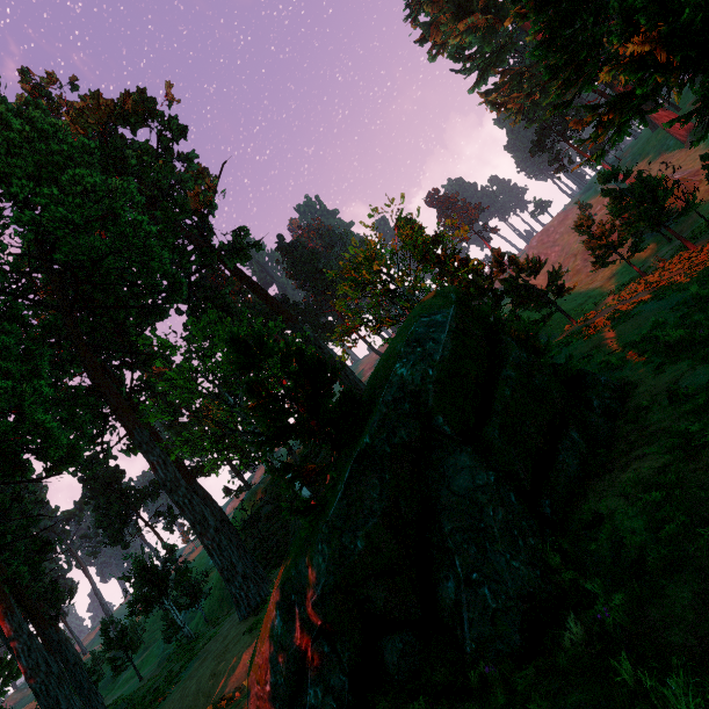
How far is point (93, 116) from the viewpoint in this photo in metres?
28.4

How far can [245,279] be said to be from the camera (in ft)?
108

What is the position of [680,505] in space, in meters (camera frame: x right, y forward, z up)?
(3.68, 4.13, -1.71)

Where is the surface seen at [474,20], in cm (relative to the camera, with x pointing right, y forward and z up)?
(1487, 4638, 4156)

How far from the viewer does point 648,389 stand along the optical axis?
25.0 feet

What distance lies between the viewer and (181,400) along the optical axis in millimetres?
23425

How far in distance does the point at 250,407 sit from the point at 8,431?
16670 mm

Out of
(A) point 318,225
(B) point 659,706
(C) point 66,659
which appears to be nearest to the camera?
(B) point 659,706

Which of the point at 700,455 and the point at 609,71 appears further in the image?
the point at 609,71

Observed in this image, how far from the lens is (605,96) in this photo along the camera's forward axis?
59806 mm

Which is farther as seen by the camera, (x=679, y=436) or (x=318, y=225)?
(x=318, y=225)

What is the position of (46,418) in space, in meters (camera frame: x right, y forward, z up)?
(-12.92, 15.76, -2.69)

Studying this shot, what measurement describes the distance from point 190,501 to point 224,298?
2539 centimetres

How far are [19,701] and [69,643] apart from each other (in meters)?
63.2

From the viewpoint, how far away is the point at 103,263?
84.8 feet

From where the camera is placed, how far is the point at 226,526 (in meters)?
26.2

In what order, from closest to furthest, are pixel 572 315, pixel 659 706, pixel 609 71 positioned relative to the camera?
pixel 659 706 → pixel 609 71 → pixel 572 315

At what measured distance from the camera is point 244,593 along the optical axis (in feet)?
54.9

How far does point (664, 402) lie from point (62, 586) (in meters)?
105

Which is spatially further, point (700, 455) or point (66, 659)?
point (66, 659)

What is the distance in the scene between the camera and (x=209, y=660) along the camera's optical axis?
14.2 metres

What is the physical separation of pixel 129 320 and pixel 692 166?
55984mm

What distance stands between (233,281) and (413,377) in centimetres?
4052
